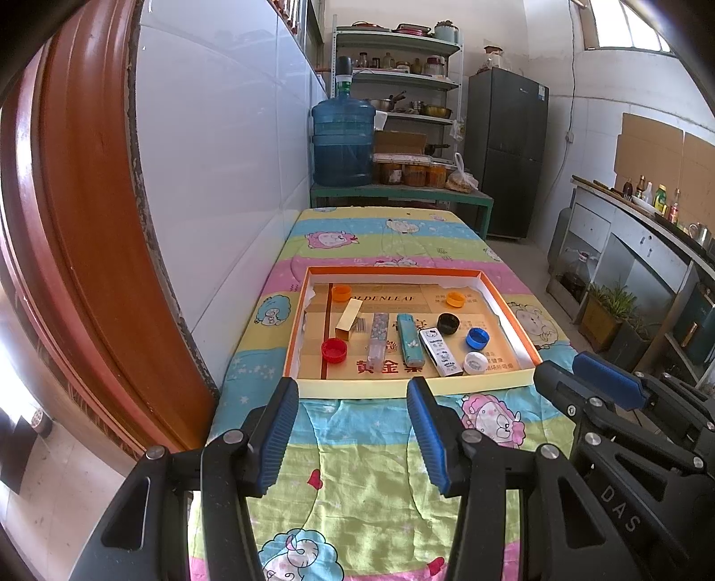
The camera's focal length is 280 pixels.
Can you measure the point at (315, 170) to the point at (397, 107)? I need it in mm. No need to be exact. Use a full sentence.
Answer:
The vector from the point at (315, 170) to the point at (397, 107) has a length of 1336 millimetres.
Next: the tray at (387, 388) or the point at (283, 353), which is closer to the camera? Use a full sentence.
Answer:
Of the tray at (387, 388) and the point at (283, 353), nearest the camera position is the tray at (387, 388).
Depth to the point at (583, 234), please. I need it in mm. No need to be exact. Use a full sentence.
Answer:
Measured from the camera, the point at (583, 234) is 1062 millimetres away.
How far is it from the point at (387, 320) over to the tray at (387, 388)? I need it in mm. No need to be exact. Use a full sentence.
Answer:
The real-world distance between the point at (387, 320) and the tray at (387, 388) is approximately 103 millimetres.
Estimate how far the point at (283, 353) lies from the point at (583, 234) in the physical scene. I need it in mm. No need to be exact. Use a full sentence.
Answer:
The vector from the point at (583, 234) to the point at (283, 353) has a length of 1592 millimetres.
